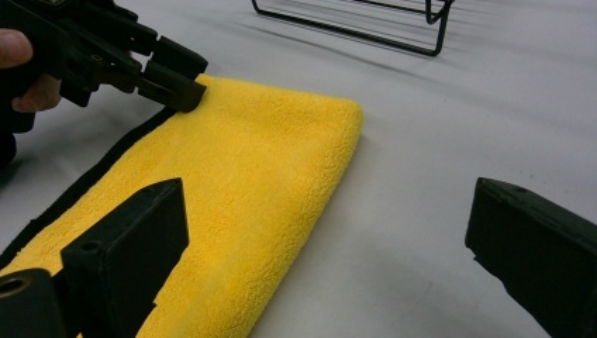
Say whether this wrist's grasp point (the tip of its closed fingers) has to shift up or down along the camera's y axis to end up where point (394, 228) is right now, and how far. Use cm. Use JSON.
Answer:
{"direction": "down", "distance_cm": 2.4}

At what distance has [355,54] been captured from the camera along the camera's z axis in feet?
0.81

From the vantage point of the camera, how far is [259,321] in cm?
14.0

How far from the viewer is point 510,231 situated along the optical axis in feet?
0.25

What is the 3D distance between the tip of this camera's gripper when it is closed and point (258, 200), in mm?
58

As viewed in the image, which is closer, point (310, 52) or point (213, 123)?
point (213, 123)

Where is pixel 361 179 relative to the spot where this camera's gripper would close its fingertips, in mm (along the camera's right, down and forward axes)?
(27, 0, 63)

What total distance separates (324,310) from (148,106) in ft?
0.73

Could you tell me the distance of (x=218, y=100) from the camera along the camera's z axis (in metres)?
0.21

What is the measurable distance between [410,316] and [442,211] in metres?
0.05

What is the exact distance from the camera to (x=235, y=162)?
0.592 ft

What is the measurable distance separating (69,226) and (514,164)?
0.833ft

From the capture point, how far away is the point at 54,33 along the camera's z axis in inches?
6.48

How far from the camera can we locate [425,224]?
0.498ft

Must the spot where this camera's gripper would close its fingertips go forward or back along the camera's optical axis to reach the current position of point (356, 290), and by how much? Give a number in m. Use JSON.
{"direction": "forward", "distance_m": 0.027}

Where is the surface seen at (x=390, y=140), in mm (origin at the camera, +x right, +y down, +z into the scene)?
(57, -18, 188)

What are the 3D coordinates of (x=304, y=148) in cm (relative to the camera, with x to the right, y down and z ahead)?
(0.4, -1.1, 17.0)

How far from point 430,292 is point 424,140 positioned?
0.09 meters

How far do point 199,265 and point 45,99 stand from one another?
156mm

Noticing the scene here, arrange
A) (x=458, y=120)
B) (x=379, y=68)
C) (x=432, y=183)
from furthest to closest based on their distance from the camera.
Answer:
(x=379, y=68)
(x=458, y=120)
(x=432, y=183)

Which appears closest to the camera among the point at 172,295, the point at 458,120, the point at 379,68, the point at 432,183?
the point at 172,295

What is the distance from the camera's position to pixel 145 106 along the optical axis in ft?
0.86

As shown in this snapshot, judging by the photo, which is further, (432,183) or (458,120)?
(458,120)

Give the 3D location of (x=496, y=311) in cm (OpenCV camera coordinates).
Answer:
(8.1, 5.9, 12.4)

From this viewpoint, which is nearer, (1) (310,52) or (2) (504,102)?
(2) (504,102)

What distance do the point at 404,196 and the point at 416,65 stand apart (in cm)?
11.4

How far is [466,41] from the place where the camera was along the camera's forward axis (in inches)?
9.06
